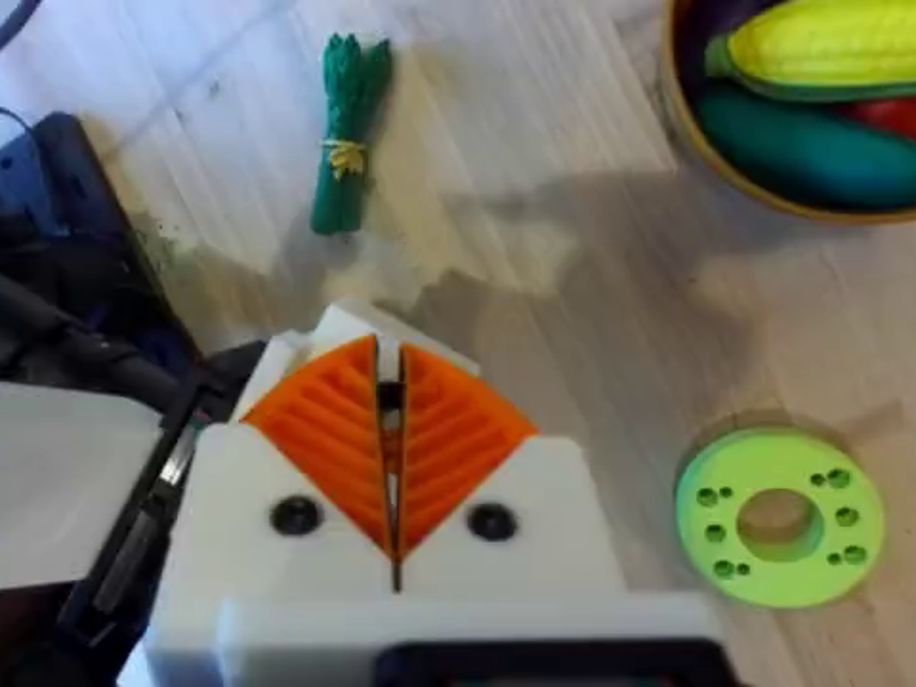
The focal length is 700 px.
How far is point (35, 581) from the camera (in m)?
0.199
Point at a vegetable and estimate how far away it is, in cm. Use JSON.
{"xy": [831, 163], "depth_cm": 24.3}
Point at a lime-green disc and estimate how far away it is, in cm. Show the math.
Pixel: (792, 573)
Opposite edges: (780, 428), (780, 607)
Size in the image = 607 - 428 = 179 px
Real size ≈ 9.0 cm
Distance from the camera = focal length × real size / size in the image = 700 × 9.0 / 179 = 35.2 cm
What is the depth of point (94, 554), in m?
0.213
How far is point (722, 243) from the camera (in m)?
0.336
